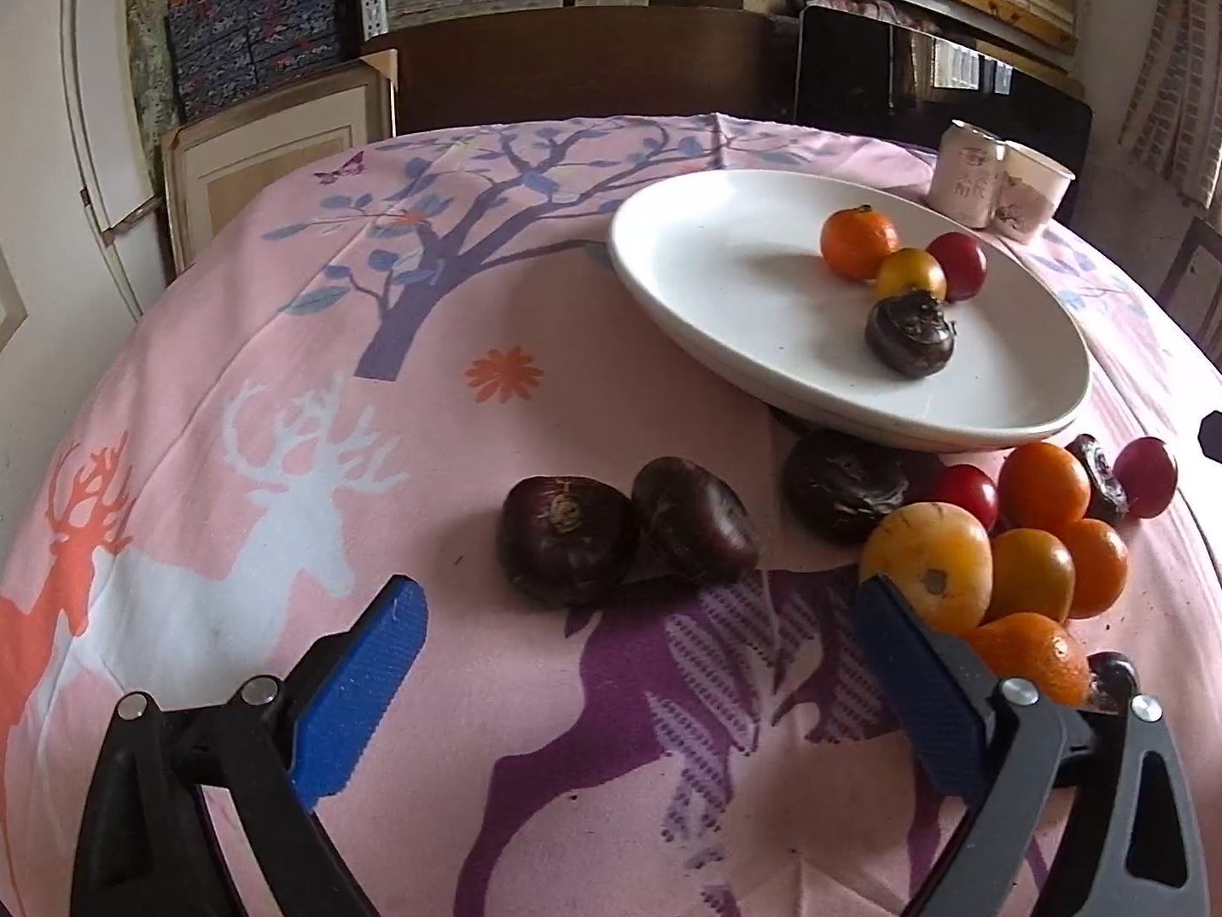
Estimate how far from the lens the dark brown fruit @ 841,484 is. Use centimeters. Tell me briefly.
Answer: The camera is separated from the dark brown fruit @ 841,484 by 15.2cm.
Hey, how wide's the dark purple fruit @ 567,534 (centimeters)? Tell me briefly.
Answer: Width-wise, the dark purple fruit @ 567,534 comes in at 4.0cm.
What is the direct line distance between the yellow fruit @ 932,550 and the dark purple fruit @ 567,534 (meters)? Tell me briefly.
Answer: A string stretched from the yellow fruit @ 932,550 to the dark purple fruit @ 567,534 would measure 0.099m.
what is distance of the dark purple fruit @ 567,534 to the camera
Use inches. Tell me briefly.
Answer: The distance between the lens and the dark purple fruit @ 567,534 is 5.5in.
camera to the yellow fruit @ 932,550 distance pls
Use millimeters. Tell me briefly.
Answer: The estimated depth of the yellow fruit @ 932,550 from the camera is 122mm.
